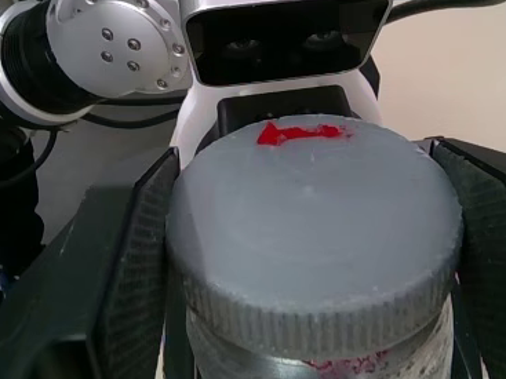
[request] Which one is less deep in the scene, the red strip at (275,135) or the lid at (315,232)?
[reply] Of the red strip at (275,135) and the lid at (315,232), nearest the camera position is the lid.
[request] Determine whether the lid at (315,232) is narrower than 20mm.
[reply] No.
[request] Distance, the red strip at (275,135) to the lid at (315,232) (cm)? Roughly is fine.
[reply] The distance of the red strip at (275,135) from the lid at (315,232) is about 3cm.
